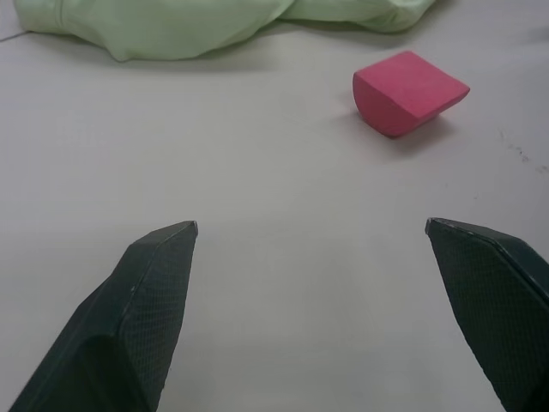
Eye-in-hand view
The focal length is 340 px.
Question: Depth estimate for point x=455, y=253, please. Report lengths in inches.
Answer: 3.3 inches

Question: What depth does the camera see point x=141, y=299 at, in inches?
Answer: 2.5 inches

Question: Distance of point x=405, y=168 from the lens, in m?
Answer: 0.184 metres

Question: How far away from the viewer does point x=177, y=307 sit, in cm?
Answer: 7.9 centimetres

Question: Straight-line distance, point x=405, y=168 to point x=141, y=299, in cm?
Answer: 15.9 centimetres

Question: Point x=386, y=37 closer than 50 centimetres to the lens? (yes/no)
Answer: Yes

